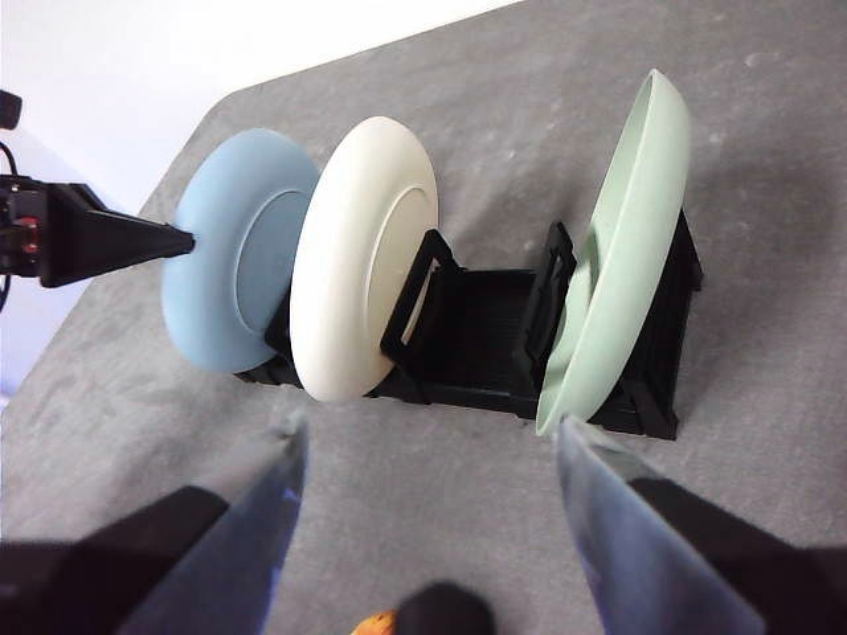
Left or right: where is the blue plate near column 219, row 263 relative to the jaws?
left
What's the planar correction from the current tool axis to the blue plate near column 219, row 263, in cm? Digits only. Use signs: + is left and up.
15.1, -4.6
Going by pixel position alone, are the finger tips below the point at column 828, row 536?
no
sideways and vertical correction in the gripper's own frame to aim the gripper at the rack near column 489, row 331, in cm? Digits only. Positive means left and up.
-4.3, -10.5
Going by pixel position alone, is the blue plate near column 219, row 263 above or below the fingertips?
above
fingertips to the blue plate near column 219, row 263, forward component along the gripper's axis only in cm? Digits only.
29.1
